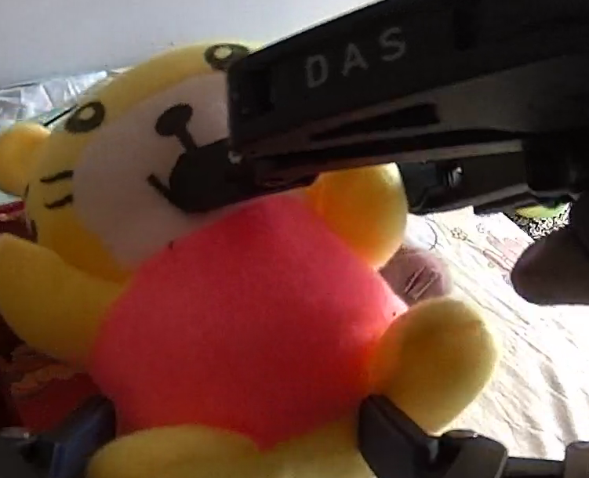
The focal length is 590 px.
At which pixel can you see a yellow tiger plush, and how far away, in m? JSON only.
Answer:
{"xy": [227, 309], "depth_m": 0.148}

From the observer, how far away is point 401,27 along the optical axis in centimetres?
10.1

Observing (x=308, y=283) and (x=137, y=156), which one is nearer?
(x=308, y=283)

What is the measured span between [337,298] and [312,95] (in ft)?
0.20

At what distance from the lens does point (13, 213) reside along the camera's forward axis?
0.857ft

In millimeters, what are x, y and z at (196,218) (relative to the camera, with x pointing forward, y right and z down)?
(165, -28, -6)

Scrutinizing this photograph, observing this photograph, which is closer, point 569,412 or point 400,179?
point 400,179

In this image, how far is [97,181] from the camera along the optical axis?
17.5cm

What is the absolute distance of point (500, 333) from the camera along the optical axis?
47.8cm

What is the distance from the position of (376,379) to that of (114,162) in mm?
103

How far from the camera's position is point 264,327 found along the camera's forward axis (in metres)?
0.15

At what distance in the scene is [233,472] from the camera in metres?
0.13

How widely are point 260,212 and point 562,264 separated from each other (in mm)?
84

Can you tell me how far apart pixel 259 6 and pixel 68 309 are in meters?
0.71

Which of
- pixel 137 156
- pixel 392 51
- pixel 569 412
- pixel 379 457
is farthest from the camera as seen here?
pixel 569 412

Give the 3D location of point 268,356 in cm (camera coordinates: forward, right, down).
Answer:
(14.4, -0.6, 2.9)

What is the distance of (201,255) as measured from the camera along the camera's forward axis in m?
0.16

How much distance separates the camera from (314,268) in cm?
15.9
